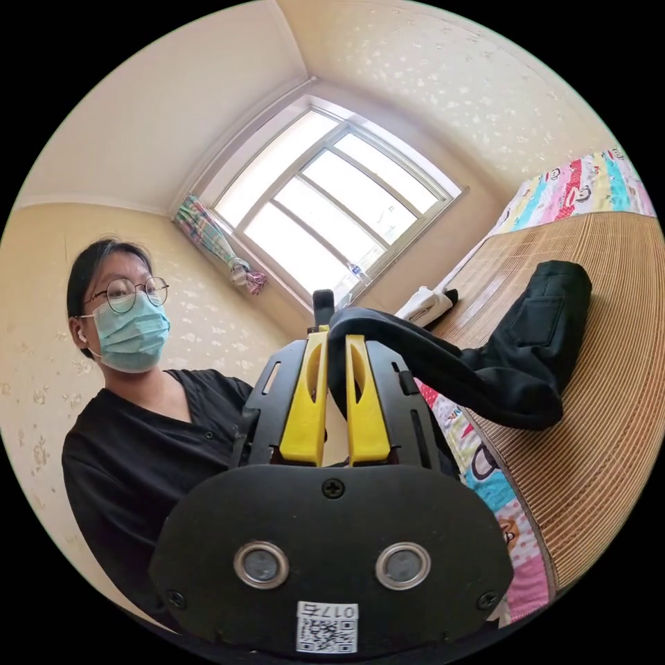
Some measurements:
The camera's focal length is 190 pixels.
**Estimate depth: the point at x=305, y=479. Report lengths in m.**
0.046

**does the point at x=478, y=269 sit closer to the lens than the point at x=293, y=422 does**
no

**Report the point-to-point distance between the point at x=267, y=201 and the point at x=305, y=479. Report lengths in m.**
2.575

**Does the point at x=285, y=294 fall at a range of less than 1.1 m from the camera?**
no

